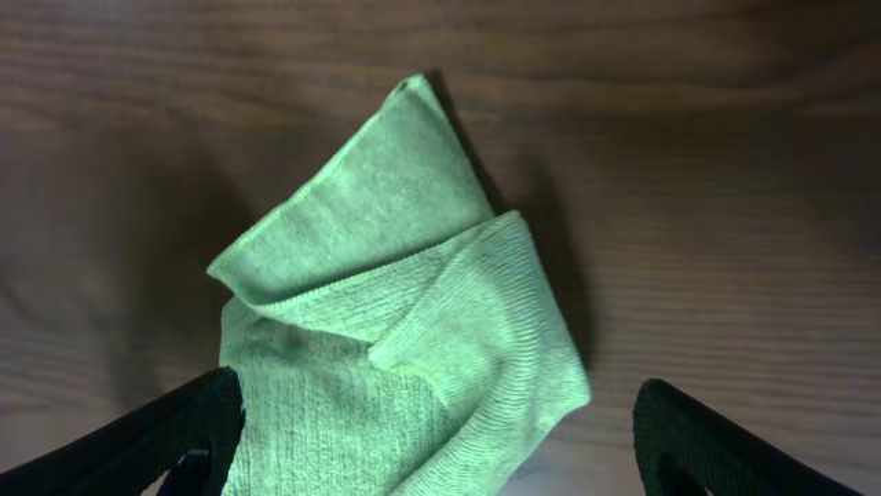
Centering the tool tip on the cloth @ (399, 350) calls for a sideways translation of 0.018 m left.
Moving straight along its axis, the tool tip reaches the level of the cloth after 0.101 m.
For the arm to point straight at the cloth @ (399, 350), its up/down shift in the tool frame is 0.062 m down.
